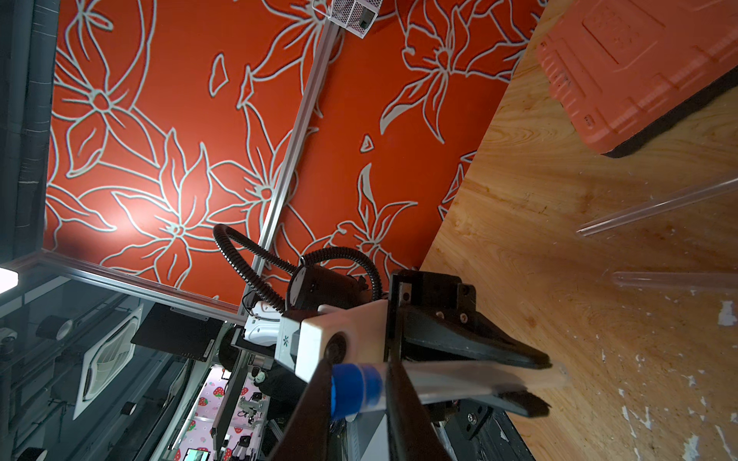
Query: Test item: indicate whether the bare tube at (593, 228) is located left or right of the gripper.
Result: Right.
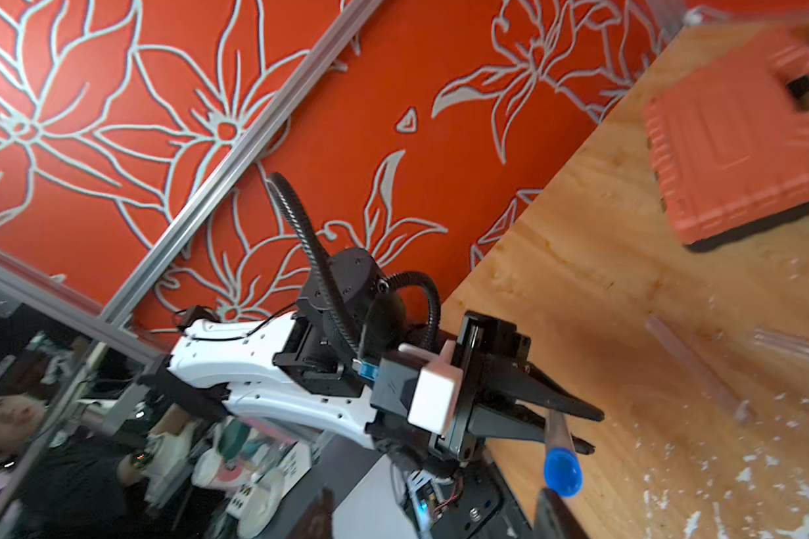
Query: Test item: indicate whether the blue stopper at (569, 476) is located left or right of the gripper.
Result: Right.
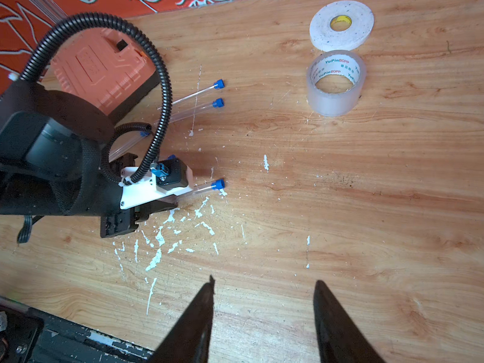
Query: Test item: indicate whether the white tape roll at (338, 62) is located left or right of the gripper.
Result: Right.
